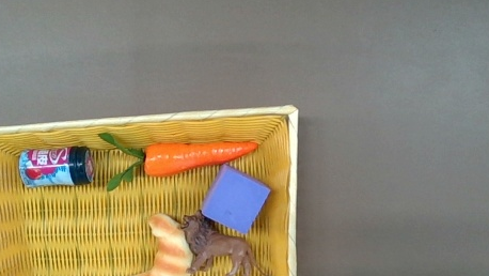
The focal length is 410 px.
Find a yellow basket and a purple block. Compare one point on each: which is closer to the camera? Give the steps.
Yellow basket: pixel (61, 247), depth ~ 56.0 cm
Purple block: pixel (235, 199), depth ~ 48.2 cm
Comparison: 48.2 < 56.0
Answer: purple block
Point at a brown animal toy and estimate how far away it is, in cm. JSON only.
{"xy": [206, 242], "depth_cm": 52.2}
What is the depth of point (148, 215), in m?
0.551
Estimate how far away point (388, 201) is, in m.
0.547
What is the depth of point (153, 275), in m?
0.534
